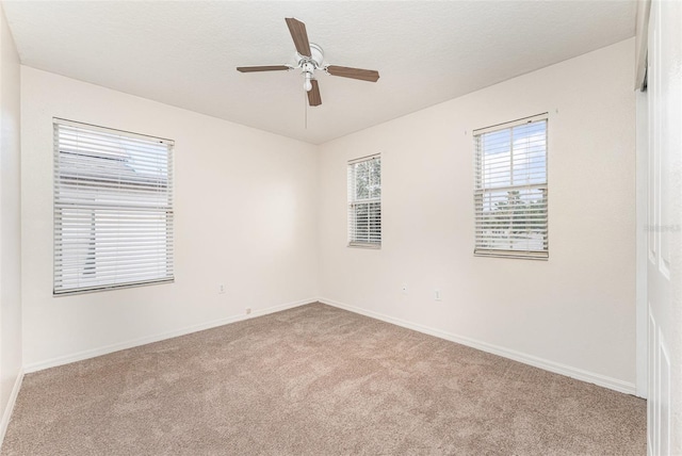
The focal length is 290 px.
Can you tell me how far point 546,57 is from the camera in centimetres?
242

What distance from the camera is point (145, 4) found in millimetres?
1871

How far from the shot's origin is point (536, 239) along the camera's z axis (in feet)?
8.69

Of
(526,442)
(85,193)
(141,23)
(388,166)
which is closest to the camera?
(526,442)

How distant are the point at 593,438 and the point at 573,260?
50.8 inches

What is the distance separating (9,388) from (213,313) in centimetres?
184

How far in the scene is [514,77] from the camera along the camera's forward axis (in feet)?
8.99

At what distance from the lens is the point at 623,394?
2146 mm

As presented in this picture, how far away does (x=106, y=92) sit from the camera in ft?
9.70

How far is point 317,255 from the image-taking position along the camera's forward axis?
4973mm

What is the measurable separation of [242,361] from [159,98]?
297 cm

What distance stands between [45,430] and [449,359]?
10.0ft

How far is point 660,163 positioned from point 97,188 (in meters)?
4.11

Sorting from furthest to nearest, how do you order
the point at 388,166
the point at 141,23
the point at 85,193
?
the point at 388,166, the point at 85,193, the point at 141,23

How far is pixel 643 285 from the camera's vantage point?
82.7 inches

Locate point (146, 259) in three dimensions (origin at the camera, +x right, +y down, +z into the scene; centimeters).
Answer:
(-220, 36, 324)

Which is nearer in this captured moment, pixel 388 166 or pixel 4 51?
pixel 4 51

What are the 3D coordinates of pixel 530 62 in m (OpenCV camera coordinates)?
(1.65, -1.45, 2.50)

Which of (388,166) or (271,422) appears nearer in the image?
(271,422)

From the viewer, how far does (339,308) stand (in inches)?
177

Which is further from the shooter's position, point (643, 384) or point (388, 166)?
point (388, 166)

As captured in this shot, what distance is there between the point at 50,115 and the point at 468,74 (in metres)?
3.93

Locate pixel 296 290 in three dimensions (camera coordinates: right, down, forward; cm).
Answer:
(-72, 102, 467)
